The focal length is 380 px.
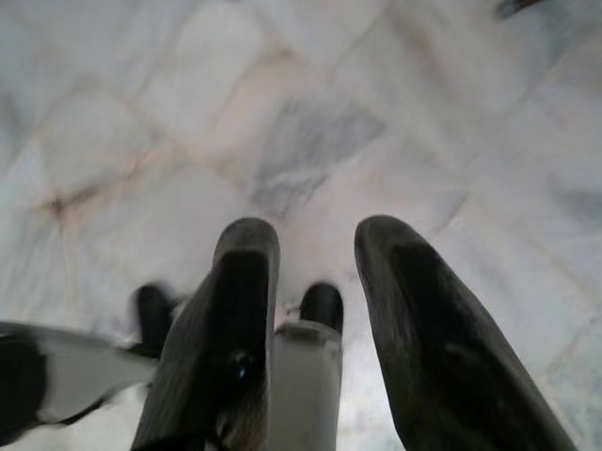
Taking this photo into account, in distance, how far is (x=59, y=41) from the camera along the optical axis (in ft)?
2.483

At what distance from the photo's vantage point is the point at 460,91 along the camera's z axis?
2.122 feet

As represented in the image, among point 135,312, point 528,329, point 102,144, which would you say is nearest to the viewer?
point 135,312

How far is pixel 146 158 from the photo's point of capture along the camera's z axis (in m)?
0.668

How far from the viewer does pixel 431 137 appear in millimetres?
643

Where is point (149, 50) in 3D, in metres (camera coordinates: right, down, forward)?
(-0.282, -0.314, 0.695)

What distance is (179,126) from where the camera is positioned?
0.670 meters

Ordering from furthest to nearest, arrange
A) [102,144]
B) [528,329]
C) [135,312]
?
[102,144], [528,329], [135,312]

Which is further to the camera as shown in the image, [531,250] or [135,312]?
[531,250]

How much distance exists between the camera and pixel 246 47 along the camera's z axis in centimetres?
67.5

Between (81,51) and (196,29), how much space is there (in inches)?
9.54

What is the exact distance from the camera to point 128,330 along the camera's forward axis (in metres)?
0.648

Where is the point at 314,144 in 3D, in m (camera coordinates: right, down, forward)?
(0.020, -0.132, 0.653)

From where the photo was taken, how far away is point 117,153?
2.206 ft

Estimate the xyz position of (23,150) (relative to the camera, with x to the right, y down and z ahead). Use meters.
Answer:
(-0.507, -0.128, 0.687)

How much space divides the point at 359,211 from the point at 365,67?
253 millimetres

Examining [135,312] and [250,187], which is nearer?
[135,312]

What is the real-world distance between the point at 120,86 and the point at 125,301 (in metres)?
0.387

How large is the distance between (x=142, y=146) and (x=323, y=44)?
14.39 inches

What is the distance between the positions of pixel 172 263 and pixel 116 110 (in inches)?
11.74

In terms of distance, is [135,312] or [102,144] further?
[102,144]

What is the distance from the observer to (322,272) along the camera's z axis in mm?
635

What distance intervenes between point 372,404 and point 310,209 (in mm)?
333
